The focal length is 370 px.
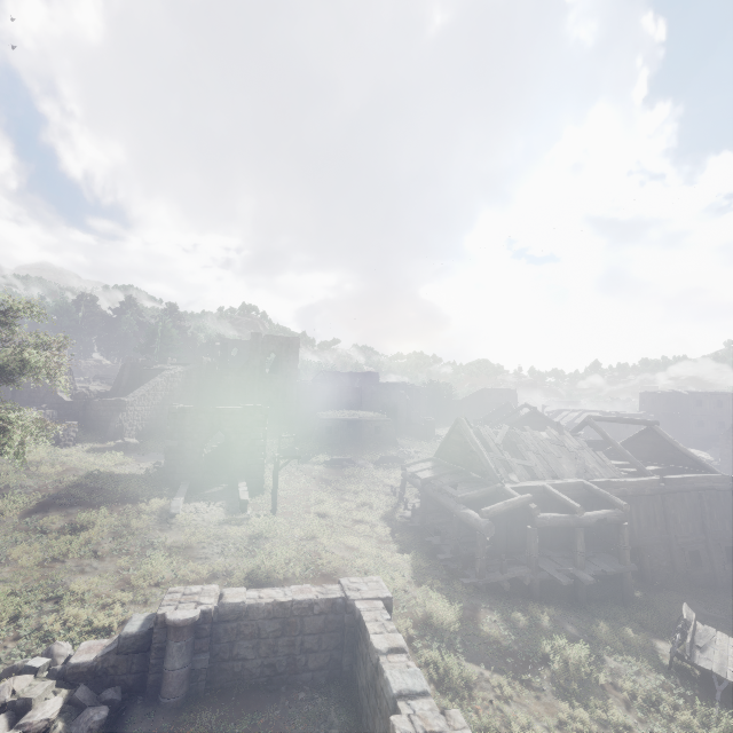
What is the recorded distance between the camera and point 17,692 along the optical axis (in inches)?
313

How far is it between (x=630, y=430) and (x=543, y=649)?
45.5 metres

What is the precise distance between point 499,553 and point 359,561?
7.07m

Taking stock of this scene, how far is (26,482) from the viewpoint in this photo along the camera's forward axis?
746 inches

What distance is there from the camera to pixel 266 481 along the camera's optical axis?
27.5m

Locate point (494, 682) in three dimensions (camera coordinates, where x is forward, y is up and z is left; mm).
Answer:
(10523, -9060, -3667)

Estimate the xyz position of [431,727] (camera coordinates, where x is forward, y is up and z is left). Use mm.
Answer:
(6141, -6054, -1084)

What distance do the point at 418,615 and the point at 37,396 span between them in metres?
41.6

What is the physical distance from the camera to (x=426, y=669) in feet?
35.4

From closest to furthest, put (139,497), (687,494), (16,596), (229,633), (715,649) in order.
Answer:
1. (229,633)
2. (16,596)
3. (715,649)
4. (139,497)
5. (687,494)

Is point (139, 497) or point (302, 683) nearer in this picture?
point (302, 683)

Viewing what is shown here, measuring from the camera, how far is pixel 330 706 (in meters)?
9.14

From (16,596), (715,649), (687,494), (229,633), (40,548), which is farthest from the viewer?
(687,494)

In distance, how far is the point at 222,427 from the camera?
77.8 ft

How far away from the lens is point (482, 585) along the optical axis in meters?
14.8

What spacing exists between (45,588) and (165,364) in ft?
112

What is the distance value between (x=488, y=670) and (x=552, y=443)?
14104mm

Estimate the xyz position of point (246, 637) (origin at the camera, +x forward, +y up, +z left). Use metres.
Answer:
(9.45, -6.99, 3.09)

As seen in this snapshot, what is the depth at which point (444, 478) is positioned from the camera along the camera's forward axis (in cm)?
2164

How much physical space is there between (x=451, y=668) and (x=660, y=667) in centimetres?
702

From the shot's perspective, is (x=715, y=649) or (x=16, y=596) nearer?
(x=16, y=596)

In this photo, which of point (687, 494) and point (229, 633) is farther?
point (687, 494)

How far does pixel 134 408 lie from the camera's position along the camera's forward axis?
33812 mm
